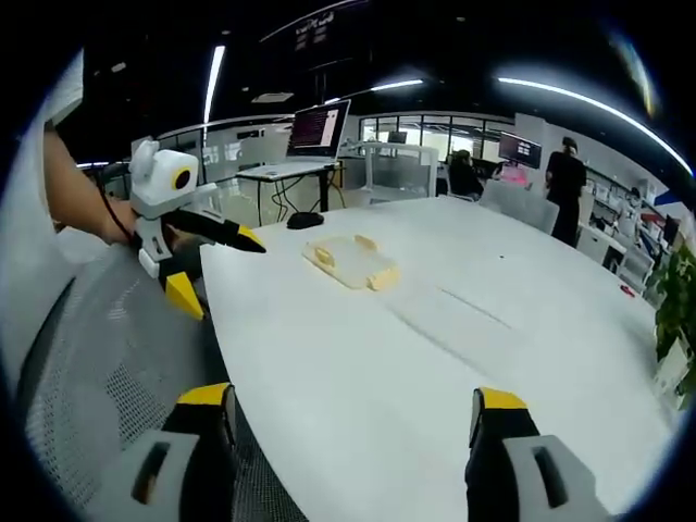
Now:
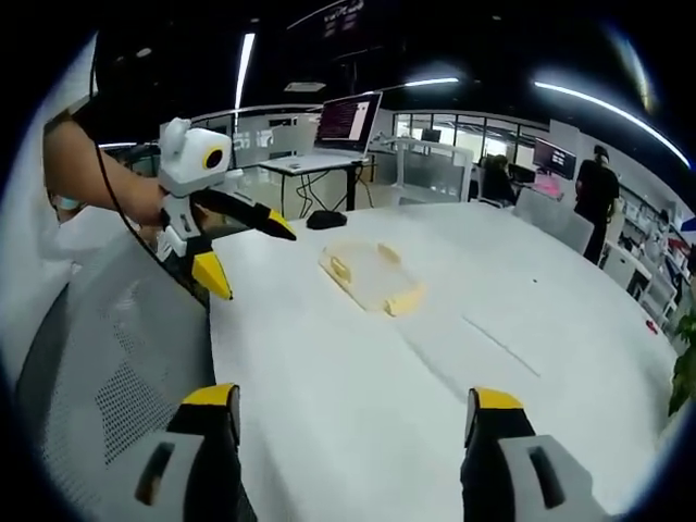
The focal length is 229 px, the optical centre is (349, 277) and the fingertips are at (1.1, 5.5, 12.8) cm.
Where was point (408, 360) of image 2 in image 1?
[394, 323]
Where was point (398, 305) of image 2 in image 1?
[379, 281]
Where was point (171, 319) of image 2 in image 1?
[162, 323]
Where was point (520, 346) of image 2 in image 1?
[495, 307]
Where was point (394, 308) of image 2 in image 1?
[375, 284]
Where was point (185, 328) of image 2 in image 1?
[177, 330]
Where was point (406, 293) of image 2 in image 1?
[385, 272]
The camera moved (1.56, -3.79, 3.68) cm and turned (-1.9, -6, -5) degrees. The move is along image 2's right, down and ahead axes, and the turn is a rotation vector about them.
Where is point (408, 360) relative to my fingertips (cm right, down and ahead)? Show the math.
Same point in image 1: (394, 323)
Lens distortion: too large to triangulate
Estimated depth ≈ 24.2 cm
Right of the camera ≈ 6.6 cm
Down from the camera ≈ 9.4 cm
From the fingertips = (right, down, depth) - fingertips = (6.6, 9.4, 24.2) - (1.1, 5.5, 12.8) = (5.5, 3.9, 11.4) cm
Between the fingers? no
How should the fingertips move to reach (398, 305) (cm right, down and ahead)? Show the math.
Same point in image 1: (379, 281)
Lens distortion: small
With the camera's turn undone = (379, 281) rotated by (1.9, 6, 5) degrees = (404, 277)
Parallax in y = 277 - 305 = -28 px
Pixels from centre = 277 - 277 = 0 px
Depth = (focal length × move down - pixels from centre × move ahead) / parallax = (229 × (-3.79) - 0 × 3.68) / (-28) = (-867.91 - 0) / (-28) = -867.91 / (-28) = 31.0 cm
Right of the camera = (x - centre x) × depth / focal length = (398 - 349) × 31.0 / 229 = 6.6 cm
Down from the camera = (y - centre y) × depth / focal length = (305 - 277) × 31.0 / 229 = 3.8 cm
From the fingertips = (right, down, depth) - fingertips = (6.6, 3.8, 31.0) - (1.1, 5.5, 12.8) = (5.5, -1.7, 18.2) cm
Between the fingers? no
